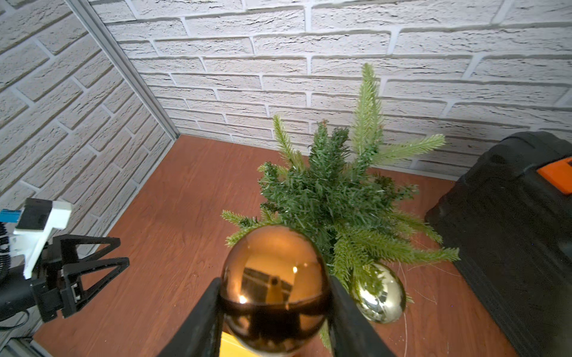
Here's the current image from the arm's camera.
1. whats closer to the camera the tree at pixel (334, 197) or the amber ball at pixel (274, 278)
The amber ball.
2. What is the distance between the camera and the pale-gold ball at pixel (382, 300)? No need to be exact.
About 20cm.
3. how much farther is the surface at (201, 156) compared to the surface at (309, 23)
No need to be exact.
About 35cm.
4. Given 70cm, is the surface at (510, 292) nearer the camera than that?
Yes.
